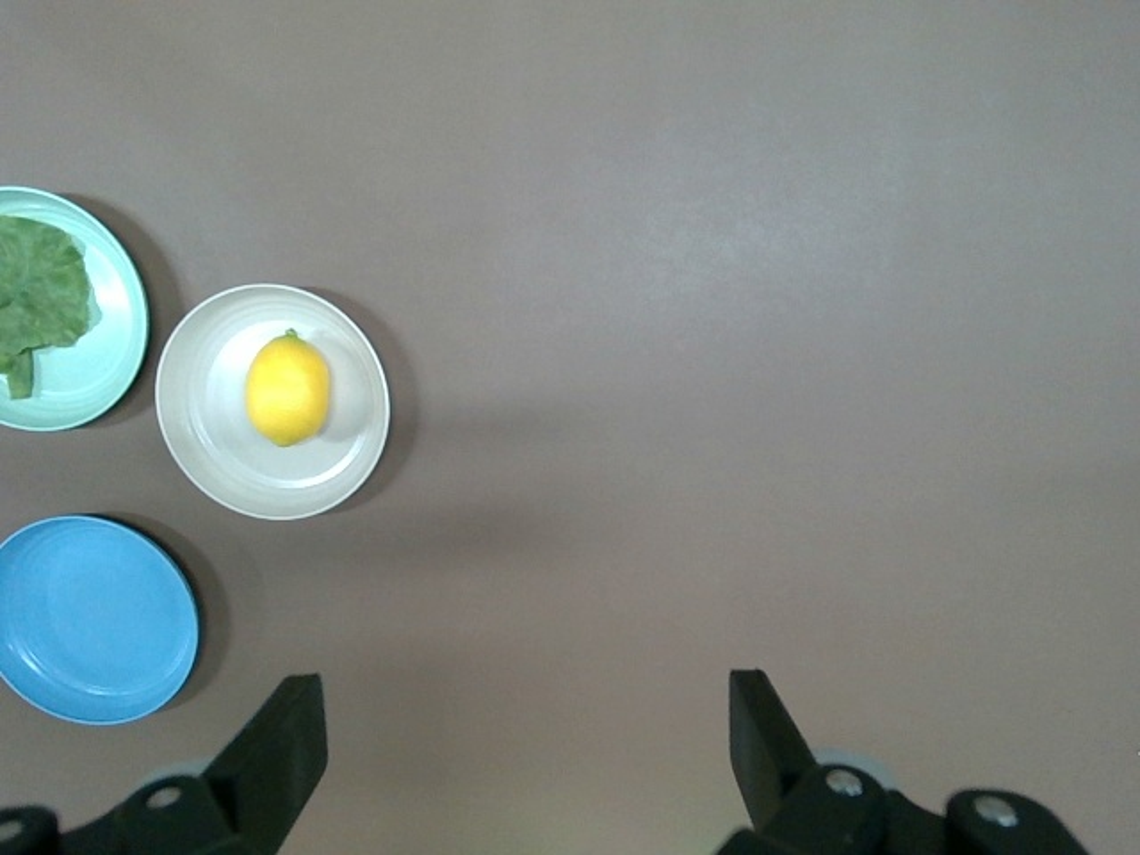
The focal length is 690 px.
I'd like to know the width of the lemon.
=> approximately 2.4 inches
I'd like the real length of the lemon, please.
=> approximately 3.6 inches
Would you mind estimating how wide the plate @ <252, 476> is?
=> approximately 7.8 inches
depth of the lemon
=> approximately 20.9 inches
Measure the straight-line distance from the plate @ <252, 476> to the lemon @ <287, 382>.
=> approximately 4.8 inches
